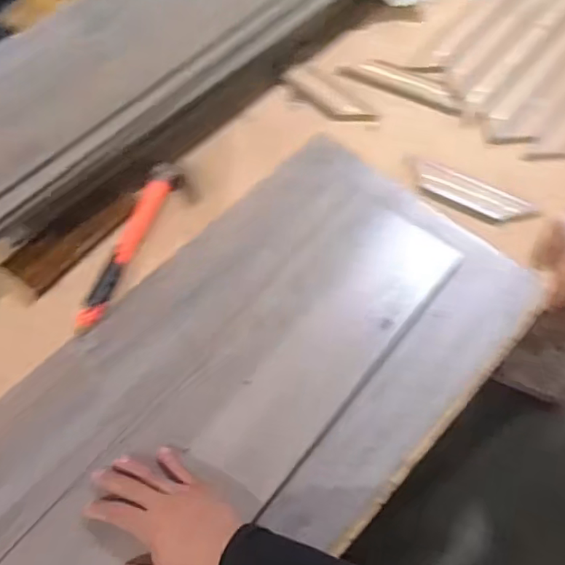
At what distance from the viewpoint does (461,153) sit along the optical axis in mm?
754

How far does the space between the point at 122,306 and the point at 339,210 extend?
0.971 ft

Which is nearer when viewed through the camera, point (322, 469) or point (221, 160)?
point (322, 469)

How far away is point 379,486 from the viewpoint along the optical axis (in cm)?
54.0

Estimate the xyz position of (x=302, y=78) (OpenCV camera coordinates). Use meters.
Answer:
(0.031, -0.300, 0.831)

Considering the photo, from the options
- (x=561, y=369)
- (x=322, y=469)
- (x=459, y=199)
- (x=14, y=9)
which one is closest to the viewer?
(x=322, y=469)

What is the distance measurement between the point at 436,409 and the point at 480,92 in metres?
0.493

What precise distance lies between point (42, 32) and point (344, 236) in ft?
1.450

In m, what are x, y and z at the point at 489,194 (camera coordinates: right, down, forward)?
(0.273, -0.114, 0.711)

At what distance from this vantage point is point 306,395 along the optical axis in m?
0.575

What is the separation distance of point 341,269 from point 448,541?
90.0 cm

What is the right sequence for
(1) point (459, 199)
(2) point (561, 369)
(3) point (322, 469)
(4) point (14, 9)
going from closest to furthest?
(3) point (322, 469) < (1) point (459, 199) < (4) point (14, 9) < (2) point (561, 369)

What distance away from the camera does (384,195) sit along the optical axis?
718mm

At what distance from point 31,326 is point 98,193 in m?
0.189

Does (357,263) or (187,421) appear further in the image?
(357,263)

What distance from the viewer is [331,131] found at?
0.783m

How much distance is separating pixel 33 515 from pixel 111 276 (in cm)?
28.0

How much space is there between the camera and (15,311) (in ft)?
2.096

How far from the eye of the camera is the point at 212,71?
0.720 meters

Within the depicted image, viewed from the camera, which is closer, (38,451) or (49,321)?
(38,451)

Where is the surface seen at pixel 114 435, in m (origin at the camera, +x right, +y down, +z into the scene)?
(-0.175, 0.161, 0.554)

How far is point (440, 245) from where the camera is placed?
66.9 centimetres

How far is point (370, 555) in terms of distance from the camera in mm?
1249
